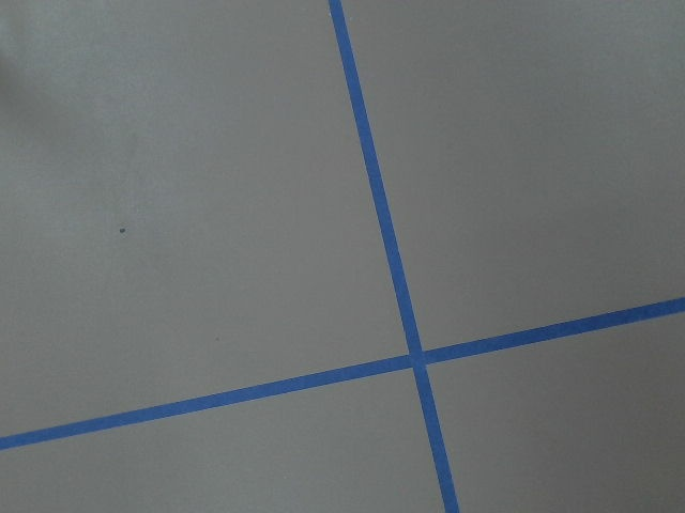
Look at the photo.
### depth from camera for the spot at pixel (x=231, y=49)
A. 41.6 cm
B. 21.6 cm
A

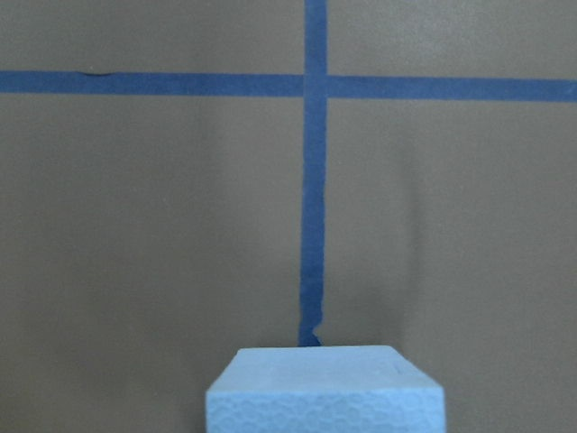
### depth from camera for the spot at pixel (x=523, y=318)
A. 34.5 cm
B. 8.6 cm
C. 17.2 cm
C

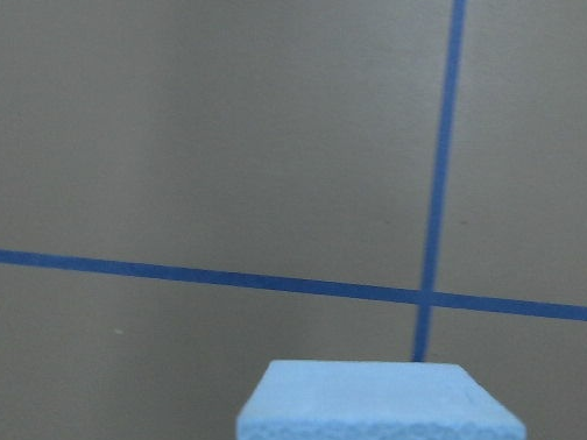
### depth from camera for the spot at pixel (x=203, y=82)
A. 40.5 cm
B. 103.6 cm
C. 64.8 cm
A

